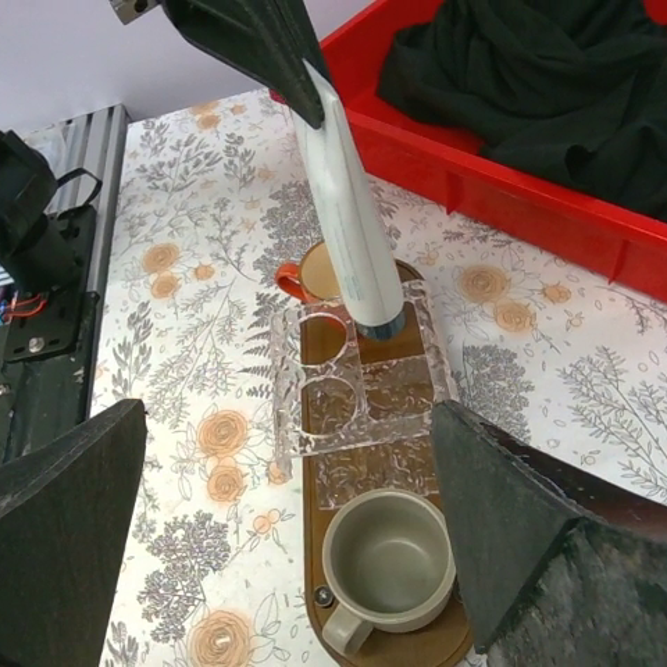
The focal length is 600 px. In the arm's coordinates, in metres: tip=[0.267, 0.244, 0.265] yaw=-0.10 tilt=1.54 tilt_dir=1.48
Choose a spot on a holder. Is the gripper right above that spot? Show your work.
Holder: at (356, 382)
Where the gripper would land: (384, 627)
Error right in the picture ≈ 0.003 m
Error up in the picture ≈ 0.108 m
Picture right, in the arm's axes = (cos(yaw), sin(yaw)) = (cos(-0.10), sin(-0.10)) = (0.995, -0.100)
Picture up, in the arm's axes = (-sin(yaw), cos(yaw)) = (0.100, 0.995)
Move = error right × picture right + error up × picture up = 0.003 × (0.995, -0.100) + 0.108 × (0.100, 0.995) = (0.014, 0.107) m
Target = tip + move = (0.267, 0.244) + (0.014, 0.107) = (0.281, 0.351) m
Distance to move = √(0.014² + 0.107²) = 0.108 m
Lined up (within 0.02 m)? 0.108 ≥ 0.02, so no
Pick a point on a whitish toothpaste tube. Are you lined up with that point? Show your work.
Whitish toothpaste tube: at (346, 209)
Where the gripper would land: (384, 627)
Error right in the picture ≈ 0.016 m, ignoring height (the point only appears left of the landing spot because of the viewpoint)
Error up in the picture ≈ 0.119 m
Picture right, in the arm's axes = (cos(yaw), sin(yaw)) = (cos(-0.10), sin(-0.10)) = (0.995, -0.100)
Picture up, in the arm's axes = (-sin(yaw), cos(yaw)) = (0.100, 0.995)
Move = error right × picture right + error up × picture up = 0.016 × (0.995, -0.100) + 0.119 × (0.100, 0.995) = (0.028, 0.117) m
Target = tip + move = (0.267, 0.244) + (0.028, 0.117) = (0.295, 0.361) m
Distance to move = √(0.028² + 0.117²) = 0.120 m
Lined up (within 0.02 m)? 0.120 ≥ 0.02, so no
